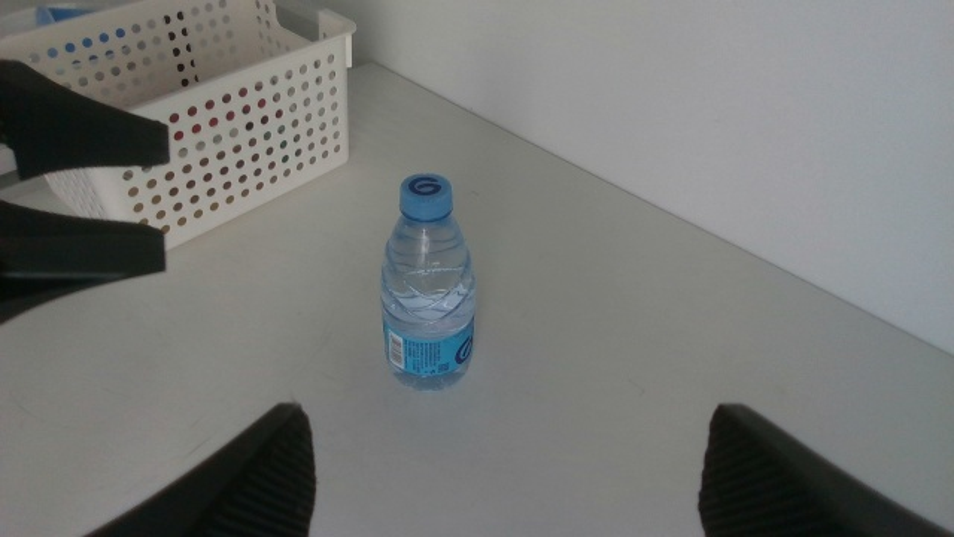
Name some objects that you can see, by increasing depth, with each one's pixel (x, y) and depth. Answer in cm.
1. clear plastic water bottle: [428, 281]; 41.7 cm
2. white plastic basket: [254, 109]; 57.3 cm

